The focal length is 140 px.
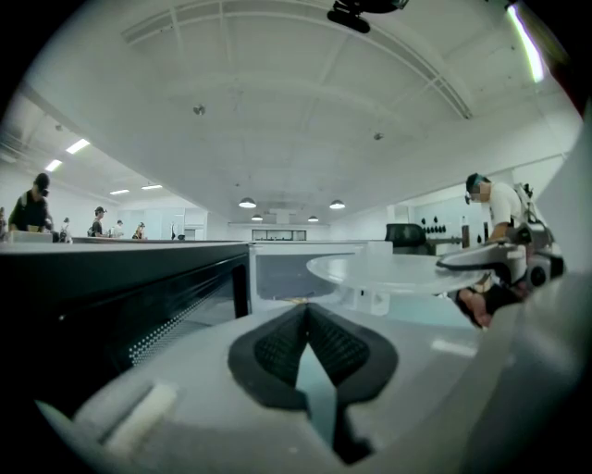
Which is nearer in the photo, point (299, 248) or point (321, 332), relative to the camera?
point (321, 332)

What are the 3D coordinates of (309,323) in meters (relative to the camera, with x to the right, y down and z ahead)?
(0.007, 0.069, 0.099)

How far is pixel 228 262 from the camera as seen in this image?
230 mm

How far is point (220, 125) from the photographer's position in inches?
81.18

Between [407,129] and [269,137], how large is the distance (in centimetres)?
291.7

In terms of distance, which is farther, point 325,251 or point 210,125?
point 210,125

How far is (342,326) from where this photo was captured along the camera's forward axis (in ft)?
0.23

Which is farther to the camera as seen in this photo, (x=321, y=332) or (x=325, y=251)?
(x=325, y=251)

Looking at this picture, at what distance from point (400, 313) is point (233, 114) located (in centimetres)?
338.5

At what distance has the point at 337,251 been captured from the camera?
0.40 meters

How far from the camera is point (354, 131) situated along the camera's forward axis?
2394 mm

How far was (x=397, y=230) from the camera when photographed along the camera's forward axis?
101.4 cm

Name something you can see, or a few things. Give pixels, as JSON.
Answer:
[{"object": "plate", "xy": [389, 271]}]

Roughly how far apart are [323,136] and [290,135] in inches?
27.71

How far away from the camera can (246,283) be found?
1.031ft

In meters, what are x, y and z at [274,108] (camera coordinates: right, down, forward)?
(-0.479, -2.344, 2.017)

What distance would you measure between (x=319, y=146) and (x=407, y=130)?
195.5 centimetres

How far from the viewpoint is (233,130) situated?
7.456 ft
